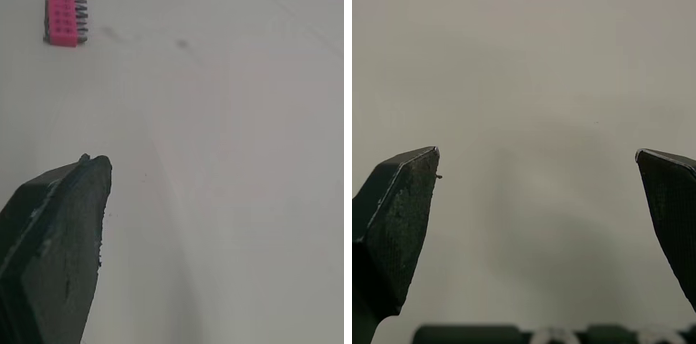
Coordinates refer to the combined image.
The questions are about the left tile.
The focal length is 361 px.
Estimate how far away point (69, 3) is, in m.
0.220
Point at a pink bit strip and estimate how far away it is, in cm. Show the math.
Pixel: (63, 16)
Opposite edges: (44, 17), (88, 17)
Size in pixels = 88 - 44 = 44 px
Real size: about 2.4 cm
Distance from the camera = focal length * real size / size in pixels = 361 * 2.4 / 44 = 19.7 cm
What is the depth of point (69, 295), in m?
0.068
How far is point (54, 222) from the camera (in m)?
0.063
